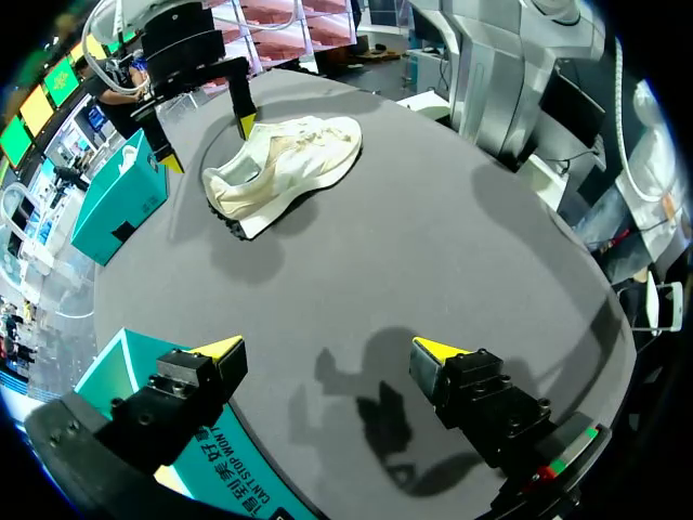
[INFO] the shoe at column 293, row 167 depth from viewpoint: 302 millimeters
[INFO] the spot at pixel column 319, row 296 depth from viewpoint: 284 millimeters
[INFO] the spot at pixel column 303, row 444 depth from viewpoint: 201 millimeters
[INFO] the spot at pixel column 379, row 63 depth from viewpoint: 2602 millimeters
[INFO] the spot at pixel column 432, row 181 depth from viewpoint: 341 millimeters
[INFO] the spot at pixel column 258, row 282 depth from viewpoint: 305 millimeters
